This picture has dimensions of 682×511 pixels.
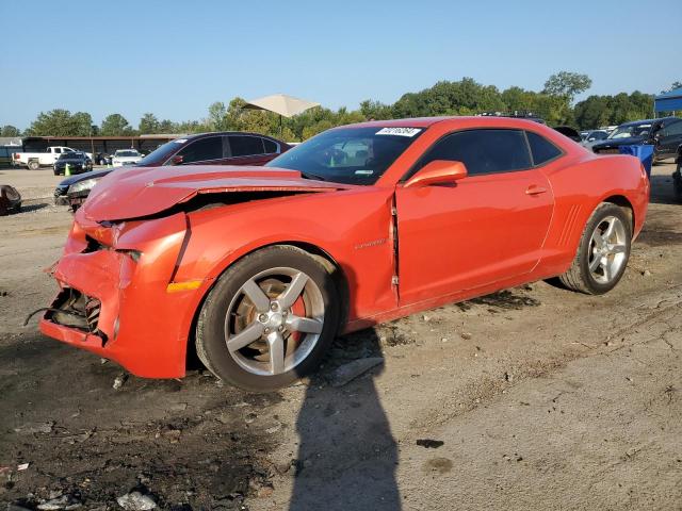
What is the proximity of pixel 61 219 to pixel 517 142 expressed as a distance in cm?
940

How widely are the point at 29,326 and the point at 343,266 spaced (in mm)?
2616

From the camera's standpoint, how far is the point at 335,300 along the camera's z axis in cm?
298

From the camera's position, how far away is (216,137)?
9.22 metres

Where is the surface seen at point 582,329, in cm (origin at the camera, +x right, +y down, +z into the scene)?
(171, 52, 372)

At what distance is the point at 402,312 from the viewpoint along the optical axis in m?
3.31

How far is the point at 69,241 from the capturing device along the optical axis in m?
3.38

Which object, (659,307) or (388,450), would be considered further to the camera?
(659,307)

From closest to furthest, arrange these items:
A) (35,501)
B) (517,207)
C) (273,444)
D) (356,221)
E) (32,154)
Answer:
(35,501) < (273,444) < (356,221) < (517,207) < (32,154)

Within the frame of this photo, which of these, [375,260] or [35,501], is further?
[375,260]

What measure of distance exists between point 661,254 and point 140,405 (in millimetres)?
5509

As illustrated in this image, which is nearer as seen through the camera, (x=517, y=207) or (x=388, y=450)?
(x=388, y=450)

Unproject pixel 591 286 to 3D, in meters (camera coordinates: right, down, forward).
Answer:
(2.08, 0.26, 4.35)

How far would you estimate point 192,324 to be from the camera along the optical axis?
2660 millimetres

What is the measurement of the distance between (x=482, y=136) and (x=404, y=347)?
1.63 meters

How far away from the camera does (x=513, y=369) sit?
3104mm

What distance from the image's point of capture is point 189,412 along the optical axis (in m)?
2.68

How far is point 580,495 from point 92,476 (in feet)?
6.38

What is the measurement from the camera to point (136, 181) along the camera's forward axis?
3.13 meters

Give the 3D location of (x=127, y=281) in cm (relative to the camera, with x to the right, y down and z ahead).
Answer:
(-102, 12, 250)

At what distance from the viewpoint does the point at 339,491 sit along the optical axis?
6.75ft

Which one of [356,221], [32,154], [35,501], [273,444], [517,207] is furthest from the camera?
[32,154]

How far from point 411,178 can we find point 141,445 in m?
2.06
